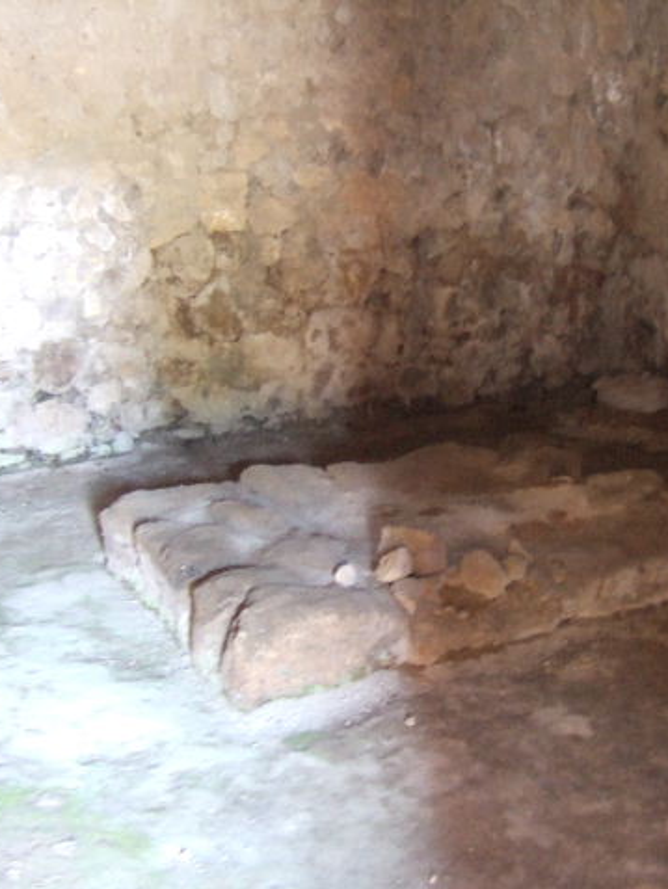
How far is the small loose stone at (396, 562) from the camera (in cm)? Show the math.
Edges: (373, 565), (414, 565)
Real size ≈ 7.7 cm
Apparent size = 414 - 373 = 41 px
Focal length ≈ 1080 px
Distance = focal length × real size / apparent size = 1080 × 7.7 / 41 = 202.8 cm
